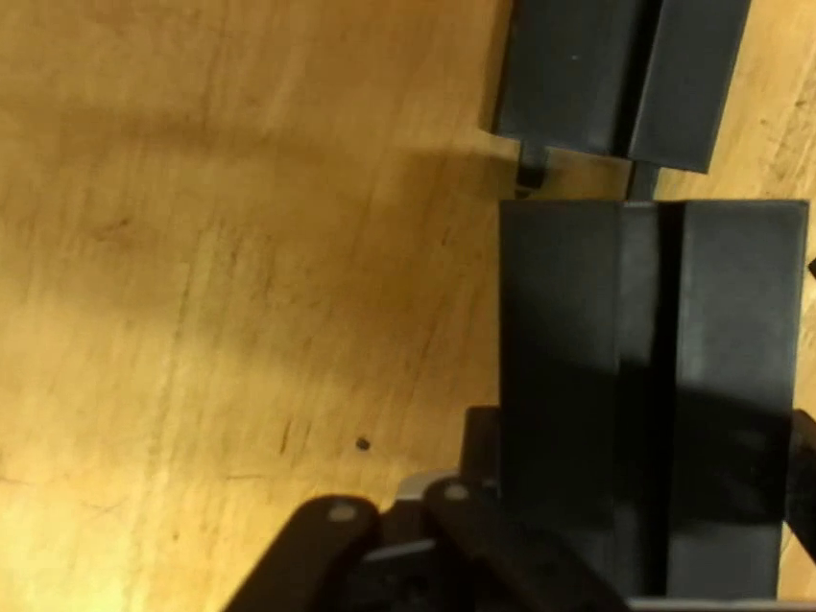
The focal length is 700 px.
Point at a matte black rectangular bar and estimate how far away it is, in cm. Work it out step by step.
Position in the image: (746, 236)
Endpoints: (676, 394), (791, 402)
Span in pixels = √((791 − 676)² + (402 − 394)²) = 115 px
Physical span ≈ 2.4 cm
Distance = focal length × physical span ÷ span in pixels = 700 × 2.4 ÷ 115 = 14.6 cm
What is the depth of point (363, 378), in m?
0.221
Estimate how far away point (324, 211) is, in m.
0.204
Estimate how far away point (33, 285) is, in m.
0.196
